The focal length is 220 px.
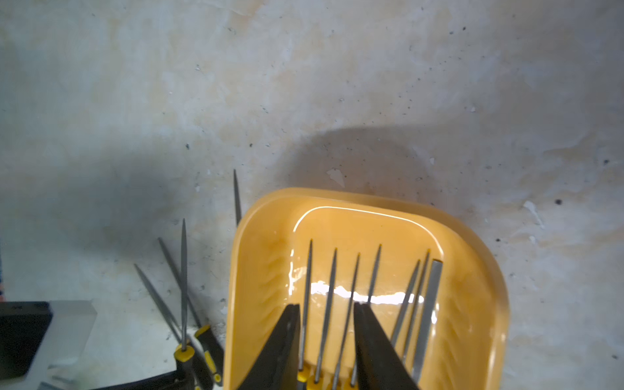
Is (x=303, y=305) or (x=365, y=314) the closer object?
(x=365, y=314)

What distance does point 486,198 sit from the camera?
0.161 m

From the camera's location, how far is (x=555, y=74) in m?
0.142

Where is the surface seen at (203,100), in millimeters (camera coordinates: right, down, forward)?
(-118, -97, 245)

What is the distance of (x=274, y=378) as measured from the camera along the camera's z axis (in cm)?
7.1

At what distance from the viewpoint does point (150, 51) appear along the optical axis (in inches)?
10.51

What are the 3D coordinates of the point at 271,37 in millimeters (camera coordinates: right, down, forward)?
(-39, -142, 212)

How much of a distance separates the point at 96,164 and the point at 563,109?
1.630ft

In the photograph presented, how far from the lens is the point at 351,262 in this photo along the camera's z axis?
0.645 feet

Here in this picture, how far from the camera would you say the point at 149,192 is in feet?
0.927

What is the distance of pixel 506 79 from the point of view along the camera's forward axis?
15.1cm

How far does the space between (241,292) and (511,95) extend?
23.5cm

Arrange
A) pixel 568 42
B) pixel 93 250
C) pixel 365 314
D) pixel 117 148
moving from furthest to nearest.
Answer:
pixel 93 250, pixel 117 148, pixel 568 42, pixel 365 314

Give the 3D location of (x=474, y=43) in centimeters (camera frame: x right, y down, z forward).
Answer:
(12.0, -10.5, 15.7)

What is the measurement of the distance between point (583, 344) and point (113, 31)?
543 millimetres

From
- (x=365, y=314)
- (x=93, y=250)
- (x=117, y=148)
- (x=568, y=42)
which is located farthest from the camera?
(x=93, y=250)

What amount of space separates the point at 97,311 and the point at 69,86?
30.2 centimetres

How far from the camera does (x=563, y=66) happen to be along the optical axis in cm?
14.0

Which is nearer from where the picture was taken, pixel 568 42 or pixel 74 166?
pixel 568 42

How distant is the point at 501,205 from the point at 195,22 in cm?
33.2

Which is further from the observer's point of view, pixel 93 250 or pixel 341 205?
pixel 93 250

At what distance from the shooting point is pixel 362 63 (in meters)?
0.185

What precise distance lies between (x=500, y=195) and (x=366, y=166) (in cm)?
9.9
